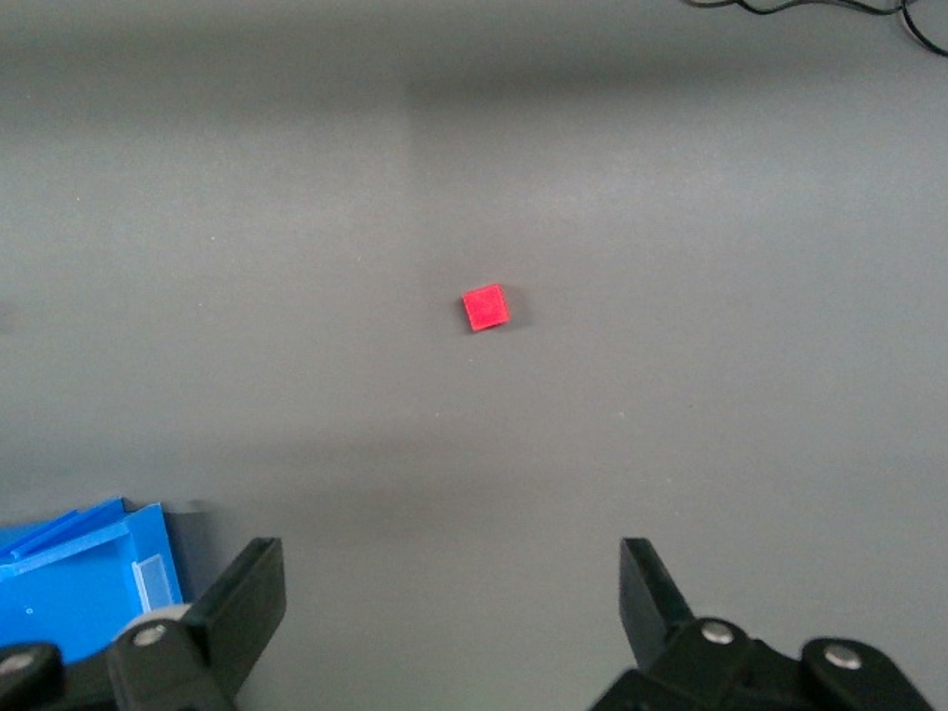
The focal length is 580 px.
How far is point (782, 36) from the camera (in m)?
0.53
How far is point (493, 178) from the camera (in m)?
0.57
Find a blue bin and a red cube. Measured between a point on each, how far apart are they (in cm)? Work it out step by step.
Blue bin: at (74, 572), depth ~ 58.5 cm
Red cube: at (486, 307), depth ~ 57.8 cm
Difference in the image plane ~ 50.4 cm
Depth difference = 58.5 - 57.8 = 0.7 cm
Straight-line distance = sqrt(difference in the image plane**2 + depth difference**2) = sqrt(50.4**2 + 0.7**2) = 50.4 cm
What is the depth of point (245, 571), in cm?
13.0
